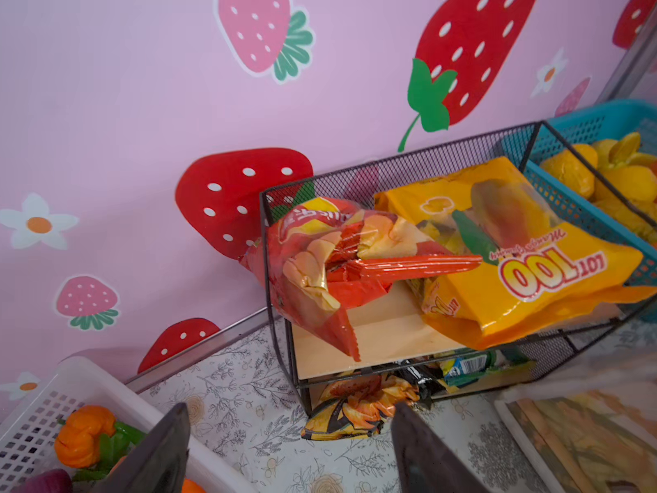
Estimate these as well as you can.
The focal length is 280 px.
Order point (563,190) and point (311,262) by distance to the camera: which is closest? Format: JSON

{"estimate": "point (311,262)"}

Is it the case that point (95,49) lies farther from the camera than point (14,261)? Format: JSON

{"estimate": false}

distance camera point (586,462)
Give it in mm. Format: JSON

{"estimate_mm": 283}

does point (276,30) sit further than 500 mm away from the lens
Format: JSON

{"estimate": false}

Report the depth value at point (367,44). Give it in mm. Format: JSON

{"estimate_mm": 314}

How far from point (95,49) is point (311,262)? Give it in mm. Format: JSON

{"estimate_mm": 232}

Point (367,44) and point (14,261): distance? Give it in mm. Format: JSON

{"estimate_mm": 428}

